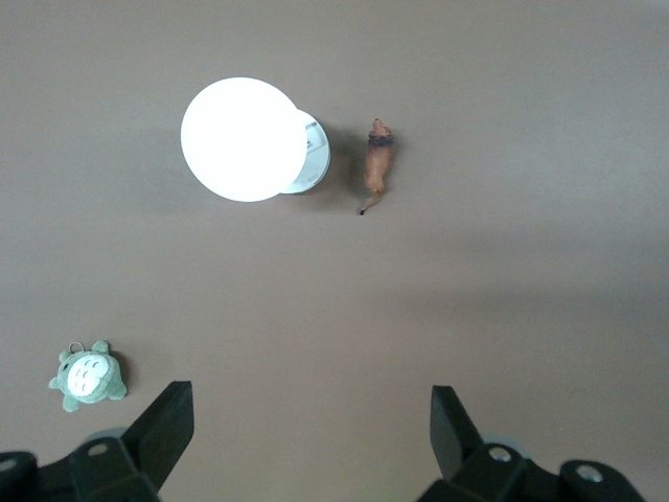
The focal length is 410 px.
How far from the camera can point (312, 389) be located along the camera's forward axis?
0.653 metres

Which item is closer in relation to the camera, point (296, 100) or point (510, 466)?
point (510, 466)

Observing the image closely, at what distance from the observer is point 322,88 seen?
0.583m

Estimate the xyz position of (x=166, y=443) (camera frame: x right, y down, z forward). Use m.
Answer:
(-0.055, 0.061, 0.130)

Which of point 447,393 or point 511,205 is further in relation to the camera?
point 511,205

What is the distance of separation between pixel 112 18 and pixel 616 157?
0.754 meters

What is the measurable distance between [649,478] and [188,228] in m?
0.828

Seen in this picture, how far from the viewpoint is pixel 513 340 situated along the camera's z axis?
623 mm

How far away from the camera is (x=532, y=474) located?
0.103 m

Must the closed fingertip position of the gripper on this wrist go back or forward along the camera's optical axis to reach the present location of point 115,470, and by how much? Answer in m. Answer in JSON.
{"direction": "back", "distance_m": 0.065}

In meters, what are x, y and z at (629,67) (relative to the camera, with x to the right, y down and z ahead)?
(0.405, -0.261, 0.557)

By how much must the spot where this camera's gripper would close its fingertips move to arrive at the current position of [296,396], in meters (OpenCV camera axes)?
(-0.057, 0.167, 0.492)

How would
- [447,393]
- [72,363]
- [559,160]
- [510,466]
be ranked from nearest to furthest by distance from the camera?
[510,466] < [447,393] < [559,160] < [72,363]

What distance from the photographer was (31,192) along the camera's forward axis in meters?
0.627

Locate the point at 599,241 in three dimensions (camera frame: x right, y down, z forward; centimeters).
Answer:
(38.7, -2.1, 59.4)

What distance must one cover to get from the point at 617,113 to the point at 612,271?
0.227 metres

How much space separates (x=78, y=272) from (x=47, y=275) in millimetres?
53

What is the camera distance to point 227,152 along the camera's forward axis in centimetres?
38.2

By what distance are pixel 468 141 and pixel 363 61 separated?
0.190 m

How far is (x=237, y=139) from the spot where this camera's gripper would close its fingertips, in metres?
0.289

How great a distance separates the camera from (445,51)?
1.860ft

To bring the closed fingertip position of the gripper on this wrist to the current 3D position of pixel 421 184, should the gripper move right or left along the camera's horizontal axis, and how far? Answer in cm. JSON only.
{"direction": "right", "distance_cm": 13.4}

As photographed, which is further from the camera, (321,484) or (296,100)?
(321,484)

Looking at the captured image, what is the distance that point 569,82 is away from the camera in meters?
0.564

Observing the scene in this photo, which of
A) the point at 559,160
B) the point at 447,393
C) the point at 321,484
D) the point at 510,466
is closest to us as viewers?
the point at 510,466

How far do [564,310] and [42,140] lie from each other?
0.838 metres

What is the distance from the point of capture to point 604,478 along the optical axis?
0.308ft
